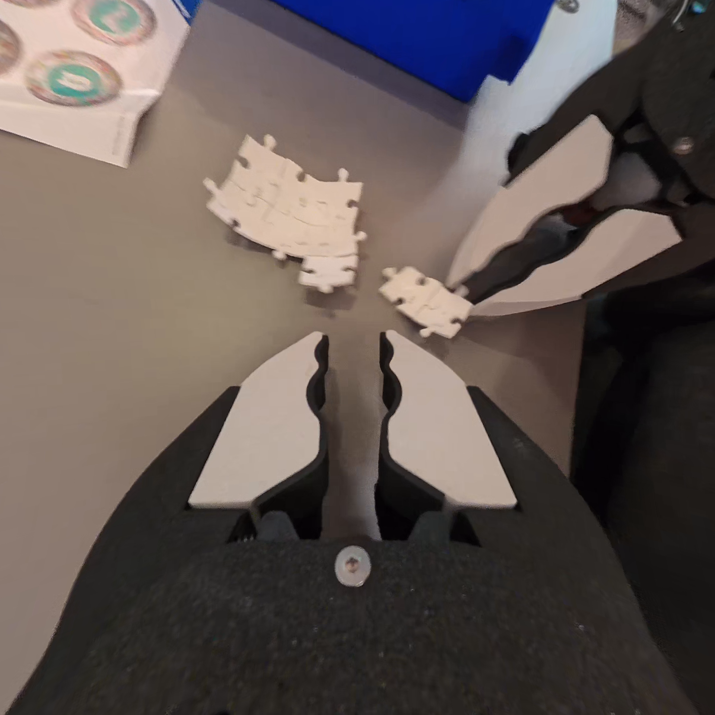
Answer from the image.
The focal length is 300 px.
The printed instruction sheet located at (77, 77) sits 174 mm from the camera.
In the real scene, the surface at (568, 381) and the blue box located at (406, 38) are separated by 268 mm, point to point.
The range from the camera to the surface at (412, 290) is 186 mm.
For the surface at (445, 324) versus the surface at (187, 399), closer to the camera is the surface at (187, 399).
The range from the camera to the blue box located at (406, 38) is 214 mm.
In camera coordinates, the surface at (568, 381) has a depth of 209 mm.
